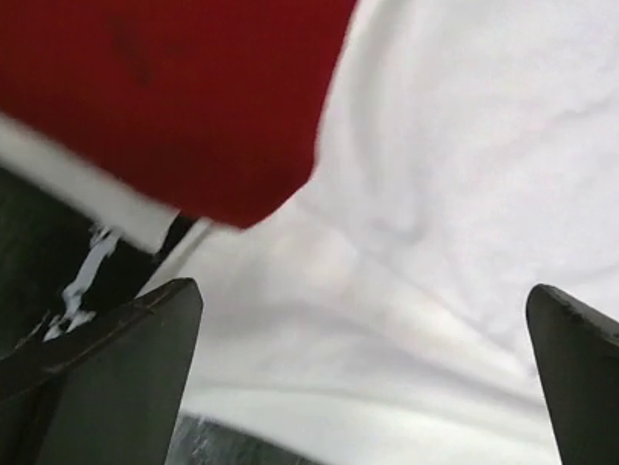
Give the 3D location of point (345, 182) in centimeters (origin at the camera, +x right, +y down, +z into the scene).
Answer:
(1.7, -2.4, 27.9)

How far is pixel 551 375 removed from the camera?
0.128m

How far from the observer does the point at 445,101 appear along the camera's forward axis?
11.99 inches

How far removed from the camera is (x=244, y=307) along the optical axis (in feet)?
0.848

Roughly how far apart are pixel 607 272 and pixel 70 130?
1.039 ft

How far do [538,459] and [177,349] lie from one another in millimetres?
262

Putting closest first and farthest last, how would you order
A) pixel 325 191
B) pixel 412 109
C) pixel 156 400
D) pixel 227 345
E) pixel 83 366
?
pixel 83 366 → pixel 156 400 → pixel 227 345 → pixel 325 191 → pixel 412 109

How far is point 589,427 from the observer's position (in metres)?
0.105

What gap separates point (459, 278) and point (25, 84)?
0.222 m

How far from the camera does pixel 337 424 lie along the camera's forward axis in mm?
274

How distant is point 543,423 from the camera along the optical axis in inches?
12.73

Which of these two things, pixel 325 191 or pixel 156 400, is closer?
pixel 156 400

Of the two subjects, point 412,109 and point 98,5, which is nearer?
point 98,5

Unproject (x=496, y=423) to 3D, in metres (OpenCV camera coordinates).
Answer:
(0.100, 0.102, 0.311)

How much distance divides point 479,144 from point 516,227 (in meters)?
0.051

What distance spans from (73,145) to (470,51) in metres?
0.226

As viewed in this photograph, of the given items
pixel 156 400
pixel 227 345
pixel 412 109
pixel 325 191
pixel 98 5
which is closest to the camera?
pixel 156 400

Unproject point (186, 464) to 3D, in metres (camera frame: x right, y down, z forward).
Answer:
(-0.049, 0.094, 0.248)

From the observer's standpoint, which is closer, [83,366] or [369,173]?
[83,366]

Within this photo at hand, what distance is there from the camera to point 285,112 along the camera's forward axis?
0.568ft

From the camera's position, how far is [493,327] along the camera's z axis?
12.29 inches

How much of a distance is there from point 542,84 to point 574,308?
0.835 feet

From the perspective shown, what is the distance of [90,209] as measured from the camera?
0.182 metres
